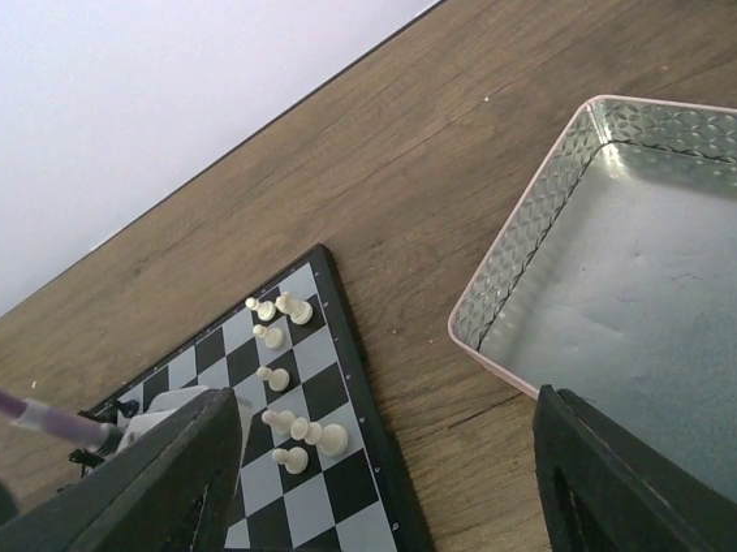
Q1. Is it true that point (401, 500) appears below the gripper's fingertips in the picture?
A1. yes

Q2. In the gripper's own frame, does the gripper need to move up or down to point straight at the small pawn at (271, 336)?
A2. down

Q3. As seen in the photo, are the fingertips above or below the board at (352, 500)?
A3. above

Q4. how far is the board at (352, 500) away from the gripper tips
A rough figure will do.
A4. around 0.23 m

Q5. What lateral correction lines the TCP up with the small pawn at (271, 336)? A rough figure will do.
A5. left by 0.09 m

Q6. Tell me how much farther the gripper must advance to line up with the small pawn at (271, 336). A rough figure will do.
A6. around 0.25 m

